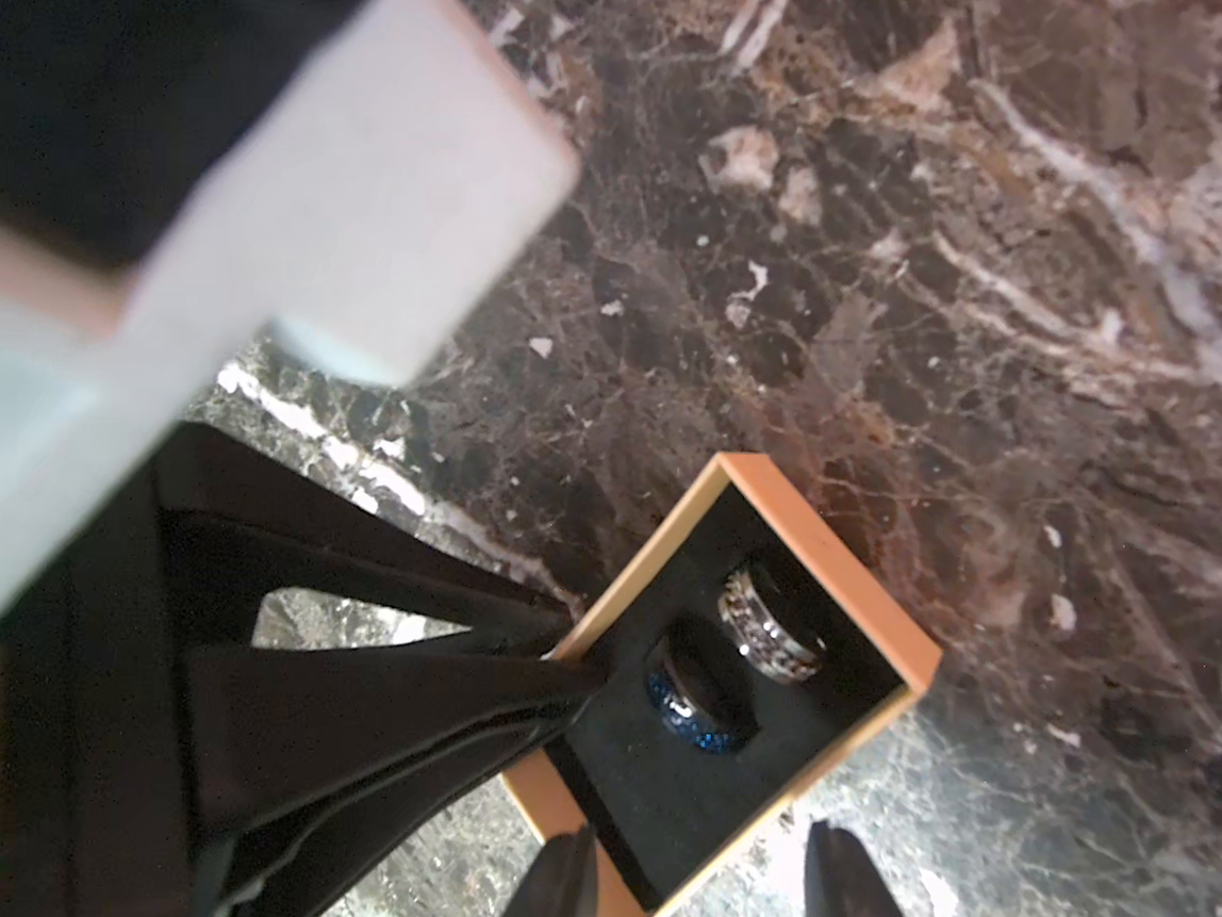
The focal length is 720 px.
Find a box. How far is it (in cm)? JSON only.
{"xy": [673, 803], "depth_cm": 15.0}
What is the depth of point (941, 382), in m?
0.129
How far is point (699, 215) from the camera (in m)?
0.148
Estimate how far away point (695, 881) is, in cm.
14.3
